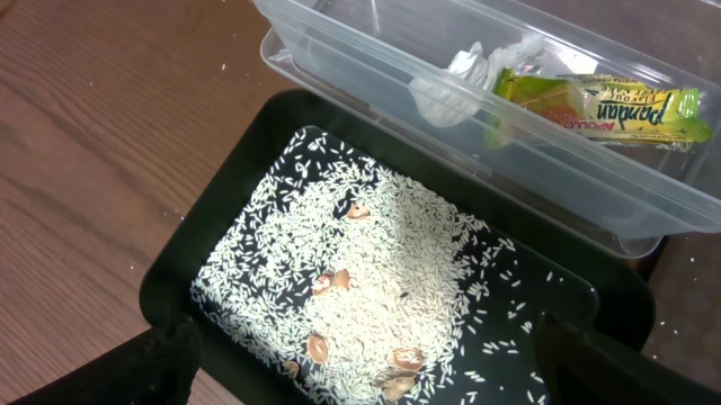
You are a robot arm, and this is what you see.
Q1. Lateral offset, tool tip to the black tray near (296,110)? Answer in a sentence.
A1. The lateral shift required before the jaws line up with the black tray is 4.9 cm to the left.

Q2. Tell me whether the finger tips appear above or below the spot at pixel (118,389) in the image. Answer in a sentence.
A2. The finger tips appear above the spot at pixel (118,389) in the image.

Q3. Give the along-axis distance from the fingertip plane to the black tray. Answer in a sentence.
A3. The along-axis distance from the fingertips to the black tray works out to 20.4 cm.

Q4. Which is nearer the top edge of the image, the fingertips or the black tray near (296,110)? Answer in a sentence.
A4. The black tray near (296,110) is nearer the top of the image than the fingertips.

